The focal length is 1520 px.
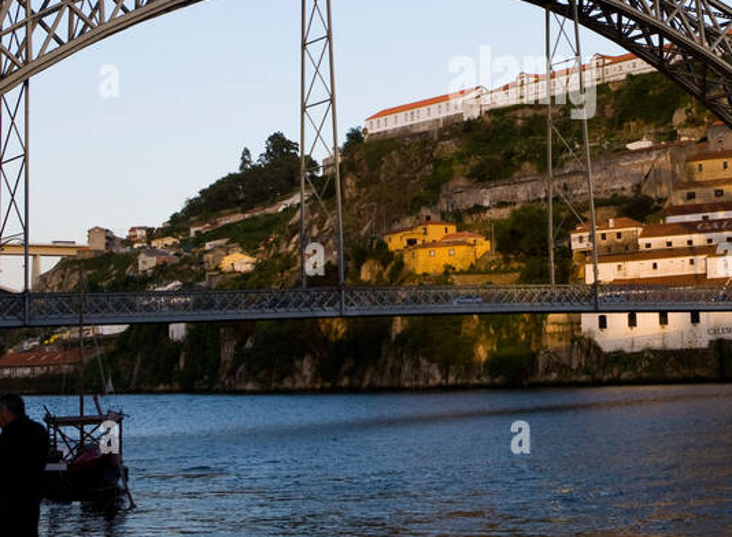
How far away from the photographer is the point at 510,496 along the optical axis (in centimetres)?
2738

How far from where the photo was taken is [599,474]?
3059 centimetres

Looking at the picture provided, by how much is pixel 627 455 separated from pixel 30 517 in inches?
1027

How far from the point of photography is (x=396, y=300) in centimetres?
5088

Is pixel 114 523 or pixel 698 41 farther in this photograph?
pixel 698 41

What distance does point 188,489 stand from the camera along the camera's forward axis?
110ft

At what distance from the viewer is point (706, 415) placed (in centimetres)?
4600

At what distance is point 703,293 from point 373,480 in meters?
27.5

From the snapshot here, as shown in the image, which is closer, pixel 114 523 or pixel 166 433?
pixel 114 523

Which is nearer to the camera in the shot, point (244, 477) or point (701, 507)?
point (701, 507)

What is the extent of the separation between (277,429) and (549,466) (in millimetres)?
23886

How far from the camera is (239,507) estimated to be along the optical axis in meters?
28.9

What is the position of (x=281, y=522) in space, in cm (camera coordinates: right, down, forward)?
(-135, 415, 2569)

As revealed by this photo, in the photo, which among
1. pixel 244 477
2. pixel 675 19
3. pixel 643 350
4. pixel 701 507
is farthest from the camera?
pixel 643 350

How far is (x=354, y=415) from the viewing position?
62828mm

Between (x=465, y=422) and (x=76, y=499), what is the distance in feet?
75.7

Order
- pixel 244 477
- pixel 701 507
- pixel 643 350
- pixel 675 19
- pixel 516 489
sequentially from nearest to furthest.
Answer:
1. pixel 701 507
2. pixel 516 489
3. pixel 244 477
4. pixel 675 19
5. pixel 643 350

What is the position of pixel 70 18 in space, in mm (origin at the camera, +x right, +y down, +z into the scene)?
(-7123, -6079, 37435)

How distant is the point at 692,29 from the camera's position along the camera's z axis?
162ft

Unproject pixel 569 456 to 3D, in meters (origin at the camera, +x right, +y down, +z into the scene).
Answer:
(4.74, 4.38, 35.54)

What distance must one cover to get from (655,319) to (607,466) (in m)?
41.9

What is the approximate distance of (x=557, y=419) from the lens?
50270 mm

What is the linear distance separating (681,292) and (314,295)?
60.8ft
